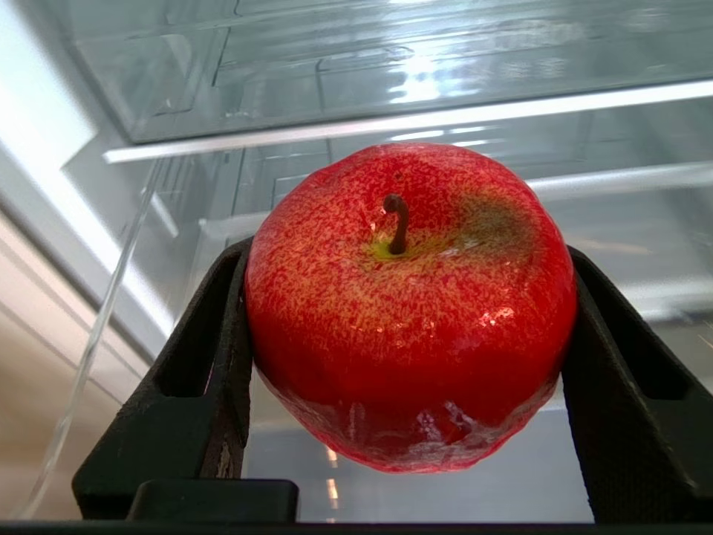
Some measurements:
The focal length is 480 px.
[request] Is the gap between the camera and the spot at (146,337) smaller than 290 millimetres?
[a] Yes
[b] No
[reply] b
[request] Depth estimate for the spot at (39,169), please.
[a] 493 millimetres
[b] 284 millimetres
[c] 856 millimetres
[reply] b
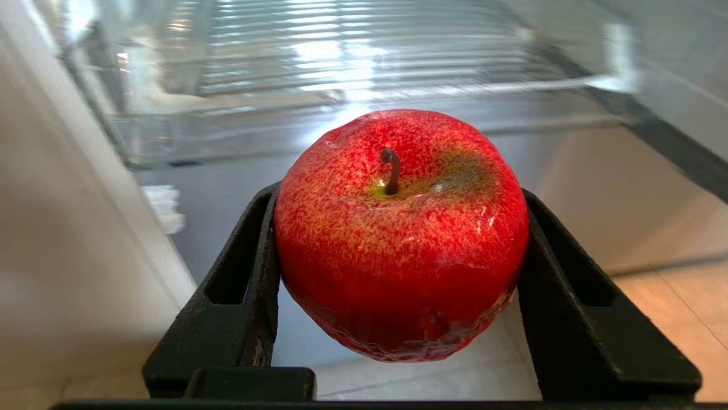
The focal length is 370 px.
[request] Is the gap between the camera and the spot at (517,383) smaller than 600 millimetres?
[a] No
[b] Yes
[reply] a
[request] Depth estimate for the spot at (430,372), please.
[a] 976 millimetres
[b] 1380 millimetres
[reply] a
